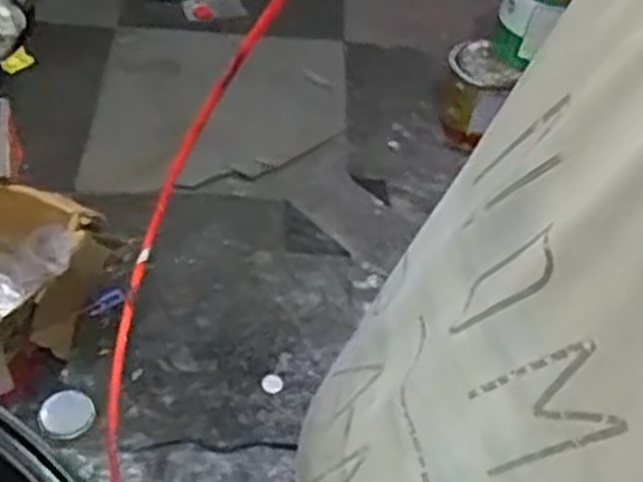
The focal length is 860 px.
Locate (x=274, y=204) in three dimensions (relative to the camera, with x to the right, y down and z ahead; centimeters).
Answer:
(-10.6, -8.1, 193.2)

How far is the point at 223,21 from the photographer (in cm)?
256.0

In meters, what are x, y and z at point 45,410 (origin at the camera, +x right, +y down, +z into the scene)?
(-0.494, 0.303, 1.541)

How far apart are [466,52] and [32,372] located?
1.231 metres

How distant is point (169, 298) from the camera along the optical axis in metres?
1.768

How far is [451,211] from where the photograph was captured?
36.1cm

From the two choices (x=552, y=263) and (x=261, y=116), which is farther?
(x=261, y=116)

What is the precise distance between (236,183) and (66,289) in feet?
1.767

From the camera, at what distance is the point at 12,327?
1.452m

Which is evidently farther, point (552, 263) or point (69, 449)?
point (69, 449)

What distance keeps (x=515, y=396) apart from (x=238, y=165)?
176.2cm

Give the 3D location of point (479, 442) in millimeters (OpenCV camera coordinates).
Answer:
(55, 70, 301)

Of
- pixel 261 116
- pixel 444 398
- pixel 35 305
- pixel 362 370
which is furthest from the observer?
pixel 261 116

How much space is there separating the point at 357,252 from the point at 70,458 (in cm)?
74.6

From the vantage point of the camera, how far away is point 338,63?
7.384 feet

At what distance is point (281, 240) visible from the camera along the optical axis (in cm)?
187.0

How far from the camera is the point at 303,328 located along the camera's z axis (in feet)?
5.770

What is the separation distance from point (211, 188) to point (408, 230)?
466 millimetres

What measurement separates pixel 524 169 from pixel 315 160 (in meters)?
1.821

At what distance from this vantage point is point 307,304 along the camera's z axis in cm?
179.1

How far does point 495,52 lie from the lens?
2.061 metres

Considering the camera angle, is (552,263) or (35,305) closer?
(552,263)

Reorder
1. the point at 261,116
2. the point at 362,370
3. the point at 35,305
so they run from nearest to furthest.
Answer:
the point at 362,370
the point at 35,305
the point at 261,116
